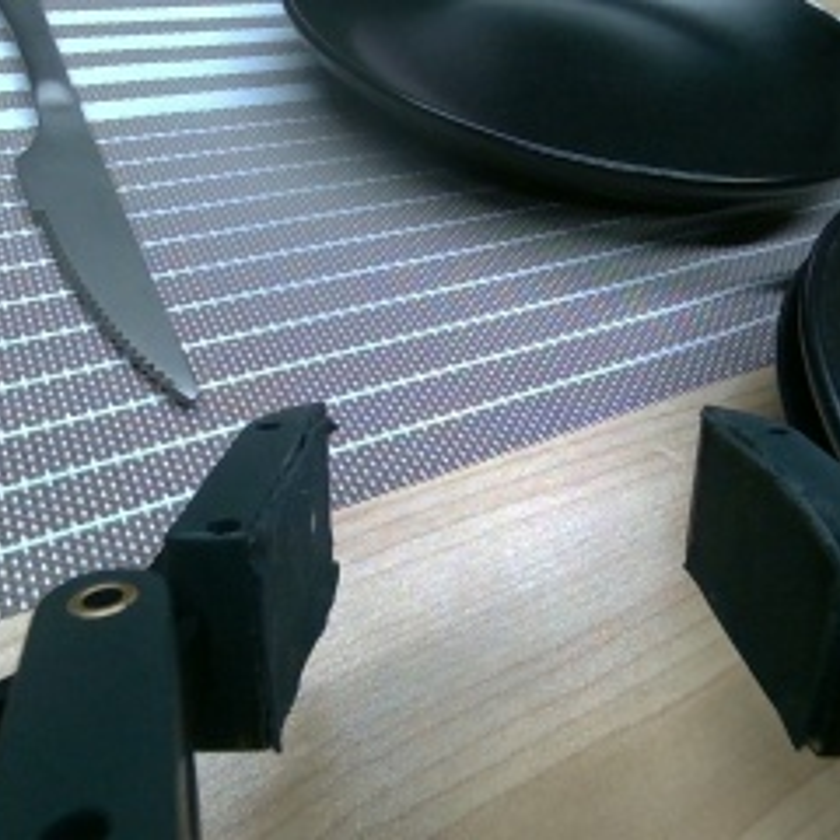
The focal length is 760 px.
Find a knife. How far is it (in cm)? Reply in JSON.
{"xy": [68, 187], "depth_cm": 18.9}
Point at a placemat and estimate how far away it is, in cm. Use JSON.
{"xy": [460, 306], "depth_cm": 18.3}
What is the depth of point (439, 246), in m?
0.199
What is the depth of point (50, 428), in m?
0.141
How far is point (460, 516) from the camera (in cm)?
14.2
